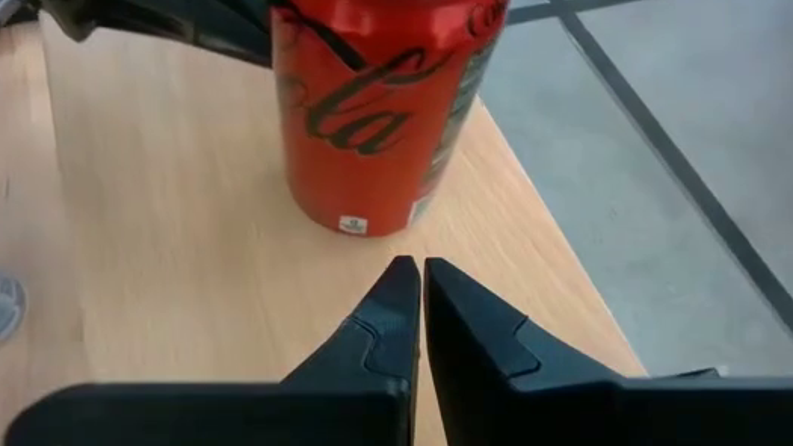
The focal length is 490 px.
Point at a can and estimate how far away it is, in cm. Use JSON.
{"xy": [379, 82], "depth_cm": 13.3}
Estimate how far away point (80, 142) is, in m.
0.22
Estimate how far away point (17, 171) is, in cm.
36.2
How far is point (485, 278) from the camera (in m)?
0.21
